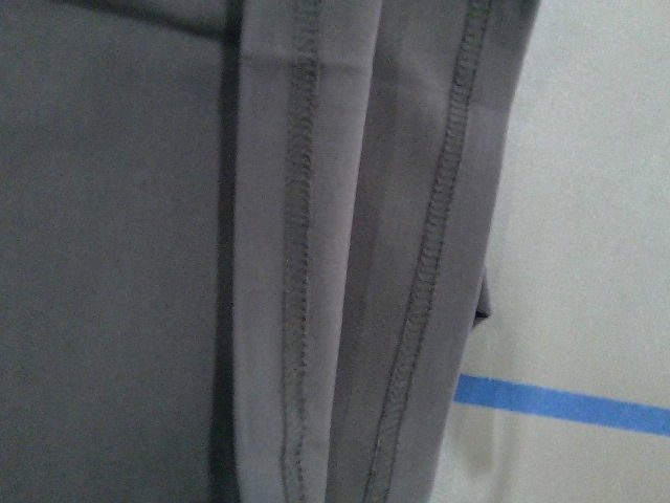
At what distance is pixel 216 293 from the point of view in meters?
0.14

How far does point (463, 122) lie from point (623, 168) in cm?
6.2

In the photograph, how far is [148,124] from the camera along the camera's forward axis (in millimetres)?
141

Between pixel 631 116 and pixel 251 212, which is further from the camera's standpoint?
pixel 631 116

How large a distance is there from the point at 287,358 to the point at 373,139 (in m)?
0.07

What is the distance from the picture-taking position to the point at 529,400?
0.540 ft

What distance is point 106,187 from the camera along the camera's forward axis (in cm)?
14.0

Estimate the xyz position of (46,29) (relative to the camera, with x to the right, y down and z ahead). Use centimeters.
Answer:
(-8.2, -6.2, 13.6)

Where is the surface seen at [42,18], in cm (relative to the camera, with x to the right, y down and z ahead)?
(-8.3, -6.5, 13.6)

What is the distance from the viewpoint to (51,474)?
0.14m

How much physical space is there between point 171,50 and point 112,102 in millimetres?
23

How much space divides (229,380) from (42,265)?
6.3 cm

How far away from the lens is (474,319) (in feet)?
0.52

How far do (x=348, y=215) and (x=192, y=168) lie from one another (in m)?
0.05

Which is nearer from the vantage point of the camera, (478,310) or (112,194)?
(112,194)

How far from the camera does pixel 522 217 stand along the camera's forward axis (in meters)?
0.16

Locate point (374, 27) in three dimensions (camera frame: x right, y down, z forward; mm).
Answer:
(12, -69, 150)

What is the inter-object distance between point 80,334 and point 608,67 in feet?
0.63

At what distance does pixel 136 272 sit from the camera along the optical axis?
5.57 inches

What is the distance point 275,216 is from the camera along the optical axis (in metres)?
0.14
